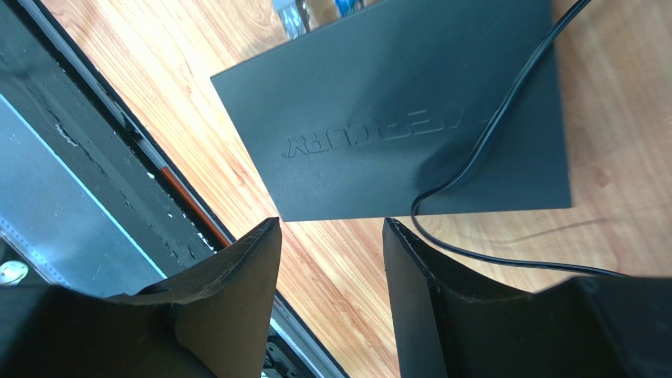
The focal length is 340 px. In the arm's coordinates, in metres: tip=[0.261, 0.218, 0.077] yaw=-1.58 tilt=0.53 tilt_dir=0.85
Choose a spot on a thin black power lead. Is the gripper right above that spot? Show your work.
Thin black power lead: at (547, 42)
Spot straight below the gripper: (360, 185)
Offset right in the picture ≈ 0.066 m
Offset up in the picture ≈ 0.076 m
Picture right, in the arm's axes = (cos(yaw), sin(yaw)) = (cos(-1.58), sin(-1.58)) = (-0.009, -1.000)
Picture up, in the arm's axes = (-sin(yaw), cos(yaw)) = (1.000, -0.009)
Move = offset right × picture right + offset up × picture up = 0.066 × (-0.009, -1.000) + 0.076 × (1.000, -0.009) = (0.075, -0.067) m
Target = tip + move = (0.261, 0.218) + (0.075, -0.067) = (0.336, 0.151) m
Distance to move = √(0.075² + (-0.067)²) = 0.101 m
Lined up (within 0.02 m)? 0.101 ≥ 0.02, so no
